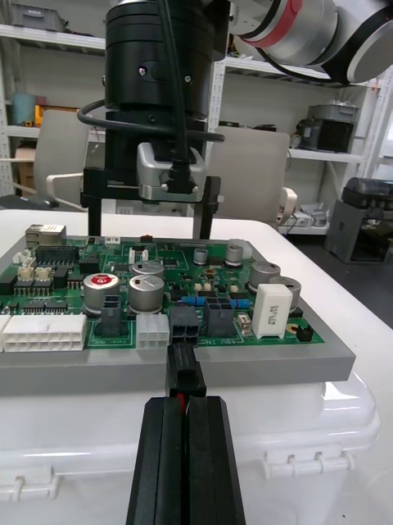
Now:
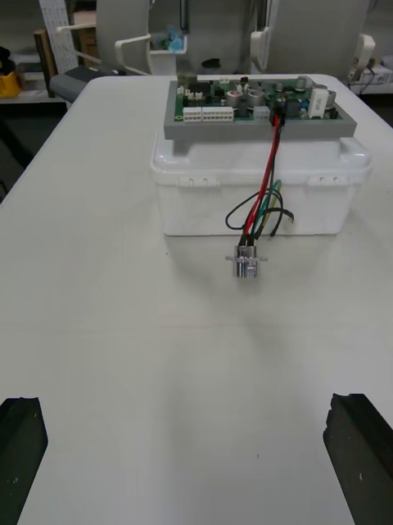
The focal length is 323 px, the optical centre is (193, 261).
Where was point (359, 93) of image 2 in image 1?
[286, 234]
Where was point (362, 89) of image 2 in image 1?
[288, 230]
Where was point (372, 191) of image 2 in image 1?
hidden
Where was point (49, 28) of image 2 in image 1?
out of view
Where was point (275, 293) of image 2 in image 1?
out of view
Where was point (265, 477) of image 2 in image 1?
out of view
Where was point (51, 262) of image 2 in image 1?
out of view
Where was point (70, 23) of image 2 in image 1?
[12, 156]
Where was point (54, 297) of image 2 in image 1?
out of view
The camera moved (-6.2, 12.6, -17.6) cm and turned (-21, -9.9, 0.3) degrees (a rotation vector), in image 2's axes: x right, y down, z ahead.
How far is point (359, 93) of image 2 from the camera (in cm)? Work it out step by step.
Same point in image 1: (286, 234)
Lens distortion: small
Corrected for the turn = (286, 234) rotated by (21, 9.9, -0.3) degrees = (365, 97)
Disparity in x = 365 - 359 = 6 px, too small to triangulate
Depth by eye ≈ 259.5 cm
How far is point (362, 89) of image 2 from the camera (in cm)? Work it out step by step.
Same point in image 1: (288, 230)
Lens distortion: small
Corrected for the turn = (288, 230) rotated by (21, 9.9, -0.3) degrees = (368, 91)
Disparity in x = 368 - 362 = 6 px, too small to triangulate
Depth by eye ≈ 255.6 cm
